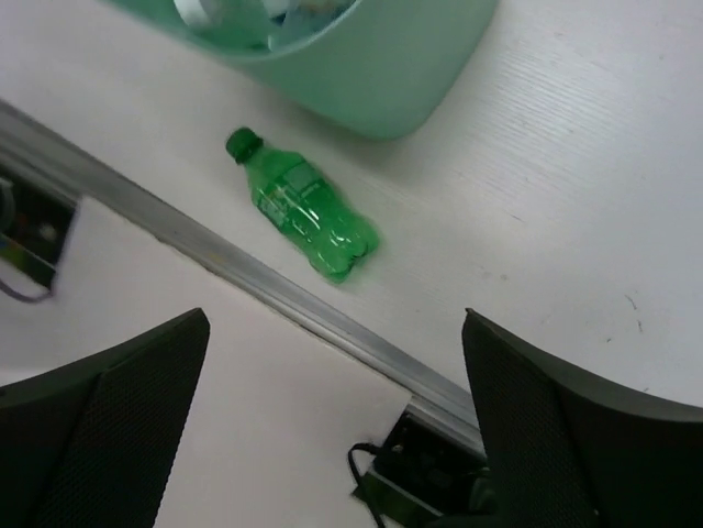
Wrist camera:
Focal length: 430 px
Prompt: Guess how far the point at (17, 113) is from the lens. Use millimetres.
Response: I'd say 483 millimetres.

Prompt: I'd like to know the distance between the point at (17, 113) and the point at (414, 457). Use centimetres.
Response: About 57.2 centimetres, straight-line.

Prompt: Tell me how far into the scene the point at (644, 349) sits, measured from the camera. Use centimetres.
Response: The camera is 35.5 centimetres from the point at (644, 349).

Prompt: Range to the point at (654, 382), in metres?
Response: Close to 0.356 metres.

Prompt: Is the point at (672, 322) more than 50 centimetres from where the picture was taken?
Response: nope

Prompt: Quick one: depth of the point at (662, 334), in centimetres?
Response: Depth: 35.0 centimetres.

